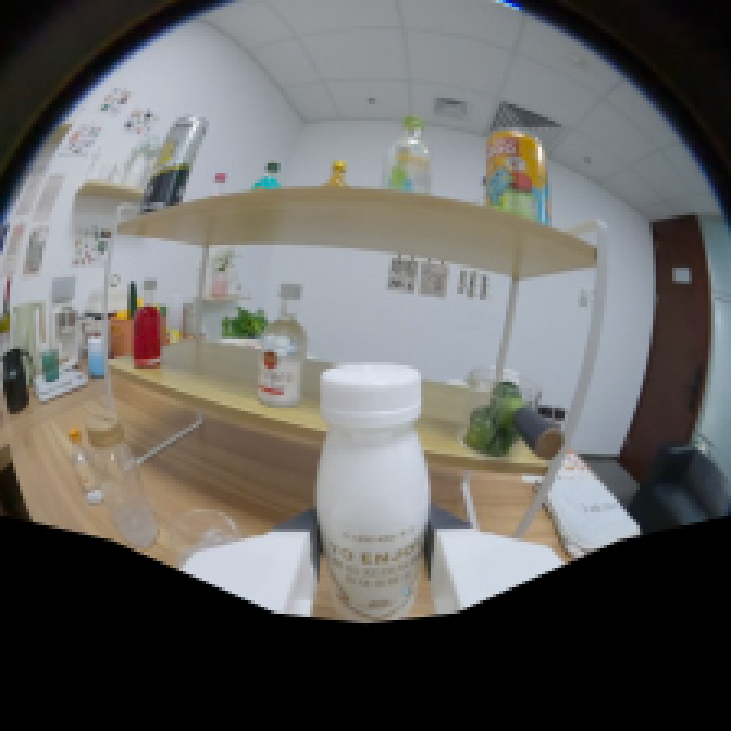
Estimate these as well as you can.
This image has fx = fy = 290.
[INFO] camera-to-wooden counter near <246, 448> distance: 42 cm
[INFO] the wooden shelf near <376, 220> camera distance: 21 cm
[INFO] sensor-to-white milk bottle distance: 9 cm
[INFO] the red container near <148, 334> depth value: 24 cm
